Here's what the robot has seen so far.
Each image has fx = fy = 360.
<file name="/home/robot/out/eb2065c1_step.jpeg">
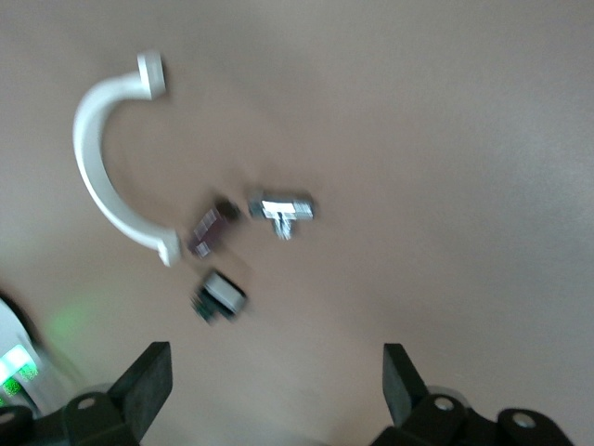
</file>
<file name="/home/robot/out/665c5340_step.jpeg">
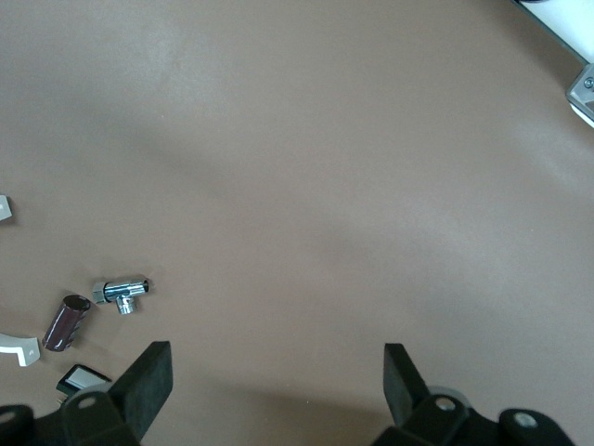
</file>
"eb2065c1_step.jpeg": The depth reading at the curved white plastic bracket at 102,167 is 37.0 centimeters.
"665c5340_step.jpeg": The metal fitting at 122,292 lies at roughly 40.9 centimeters from the camera.
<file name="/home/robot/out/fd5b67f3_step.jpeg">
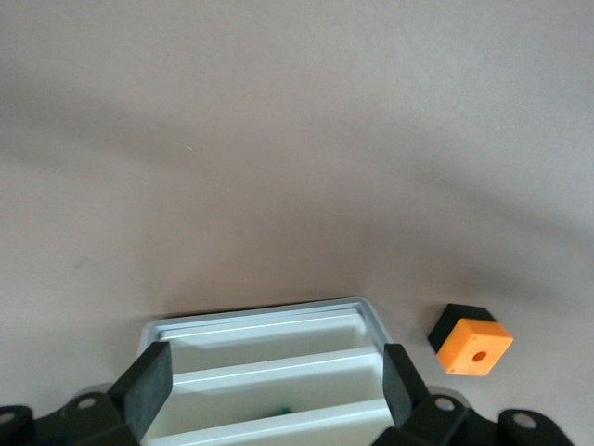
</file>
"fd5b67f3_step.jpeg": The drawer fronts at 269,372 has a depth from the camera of 39.7 centimeters.
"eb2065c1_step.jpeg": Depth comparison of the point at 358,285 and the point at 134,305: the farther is the point at 134,305.
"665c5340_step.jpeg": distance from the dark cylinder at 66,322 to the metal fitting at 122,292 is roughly 7.5 centimeters
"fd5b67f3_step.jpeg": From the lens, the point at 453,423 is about 9.7 centimeters away.
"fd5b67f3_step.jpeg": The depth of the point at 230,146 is 35.9 centimeters.
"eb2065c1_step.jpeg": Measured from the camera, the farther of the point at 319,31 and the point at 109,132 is the point at 109,132.
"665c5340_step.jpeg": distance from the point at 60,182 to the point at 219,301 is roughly 22.5 centimeters
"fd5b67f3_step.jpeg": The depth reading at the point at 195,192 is 37.7 centimeters.
